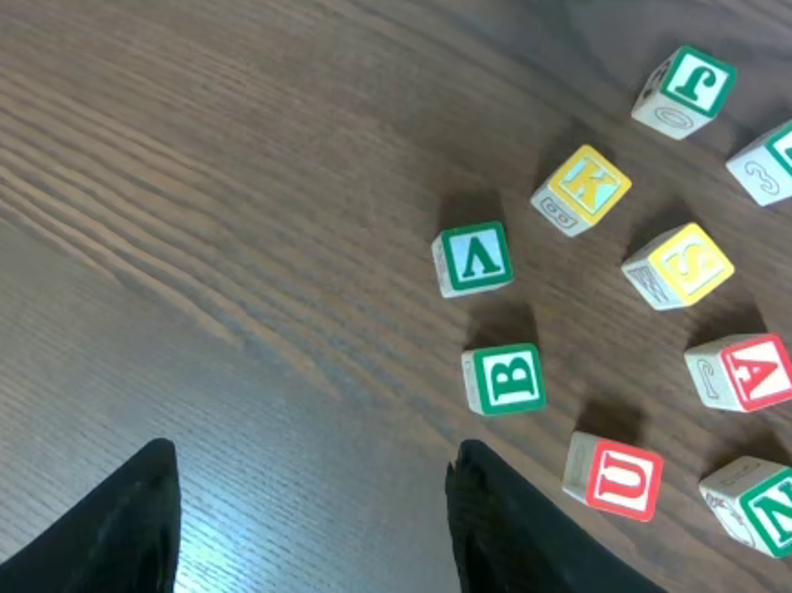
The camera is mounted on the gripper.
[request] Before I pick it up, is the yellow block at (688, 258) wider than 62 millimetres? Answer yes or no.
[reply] No
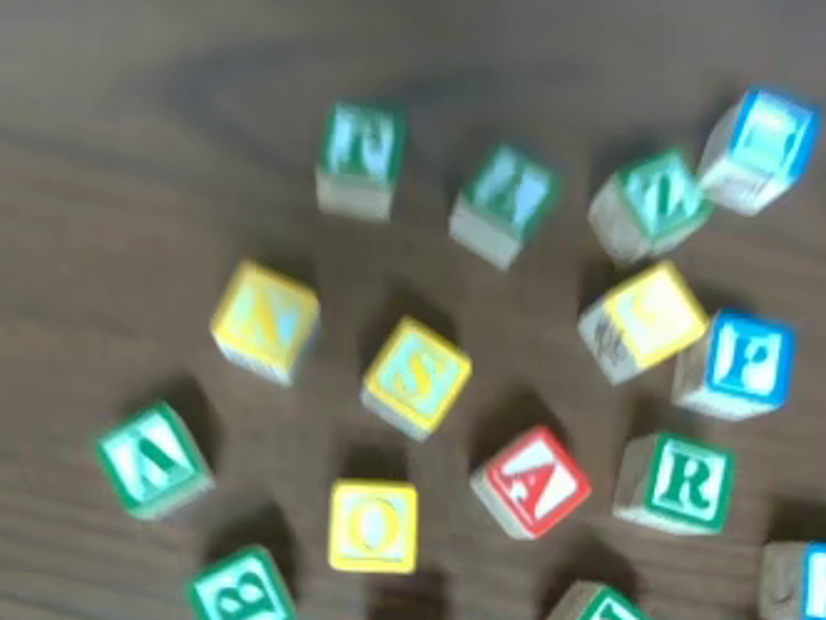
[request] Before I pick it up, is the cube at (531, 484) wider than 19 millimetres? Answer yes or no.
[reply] Yes
